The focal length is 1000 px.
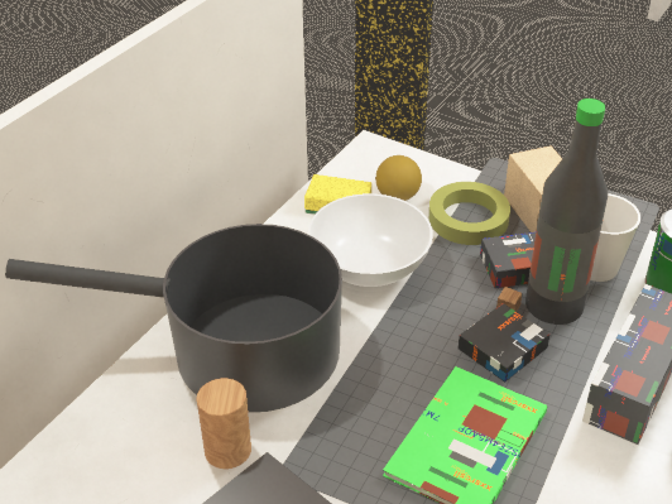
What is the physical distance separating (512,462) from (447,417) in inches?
3.60

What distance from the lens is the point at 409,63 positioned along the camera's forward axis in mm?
2698

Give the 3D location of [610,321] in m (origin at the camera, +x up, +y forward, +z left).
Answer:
(-0.089, 1.246, -0.349)

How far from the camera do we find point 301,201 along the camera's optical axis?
1.437m

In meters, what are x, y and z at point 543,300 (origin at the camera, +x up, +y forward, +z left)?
(-0.060, 1.226, -0.258)

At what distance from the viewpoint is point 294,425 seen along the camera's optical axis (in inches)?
44.51

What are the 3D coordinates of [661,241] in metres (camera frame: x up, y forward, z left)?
(0.013, 1.229, -0.409)

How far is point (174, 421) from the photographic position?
1138mm

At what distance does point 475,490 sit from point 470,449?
5.4 cm

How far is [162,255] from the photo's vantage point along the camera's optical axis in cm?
142.6

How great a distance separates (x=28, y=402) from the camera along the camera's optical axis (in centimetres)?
128.5

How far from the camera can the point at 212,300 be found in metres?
1.263

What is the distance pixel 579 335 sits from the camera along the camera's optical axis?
48.35 inches

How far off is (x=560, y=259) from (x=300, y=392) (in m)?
0.344

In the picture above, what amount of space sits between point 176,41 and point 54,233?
0.284 metres

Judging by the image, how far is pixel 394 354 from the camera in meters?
1.209
